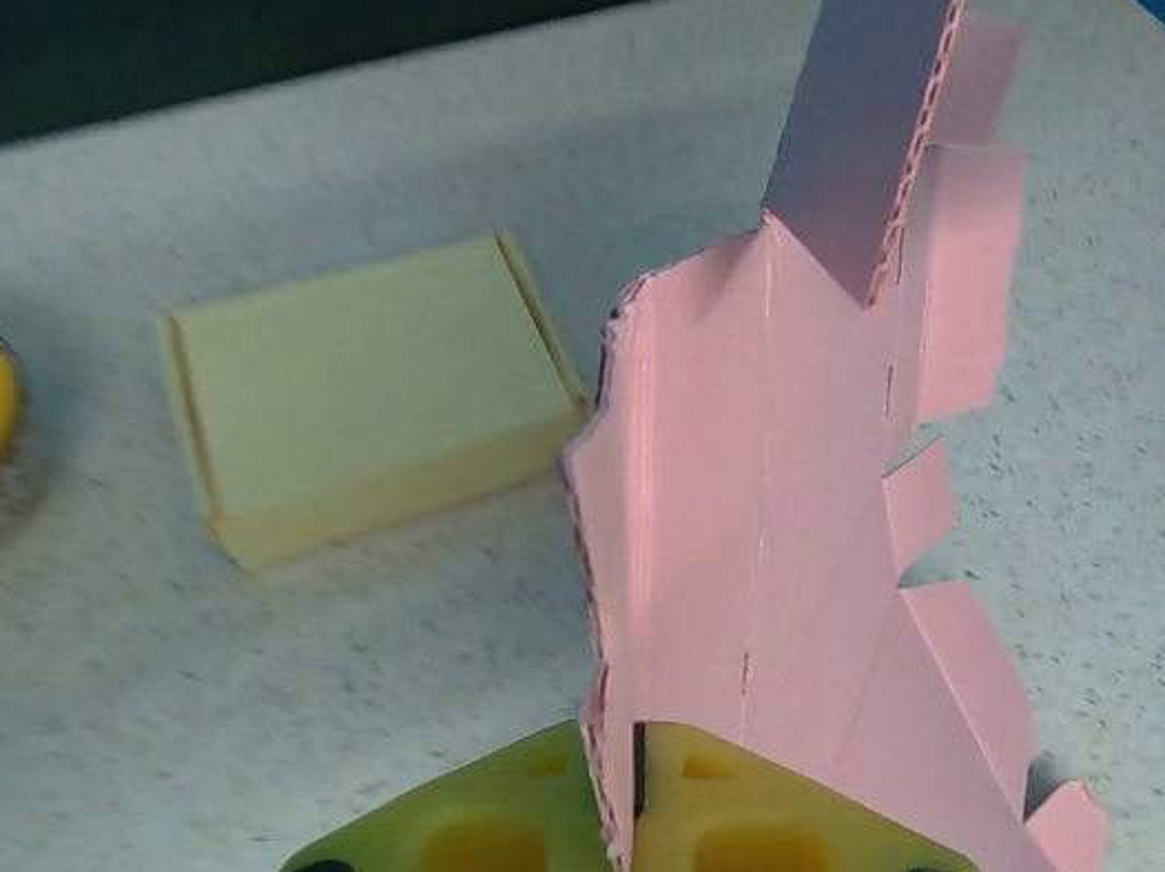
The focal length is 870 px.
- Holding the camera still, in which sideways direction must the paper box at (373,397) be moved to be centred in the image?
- right
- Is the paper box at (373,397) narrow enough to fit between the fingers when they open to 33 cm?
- yes
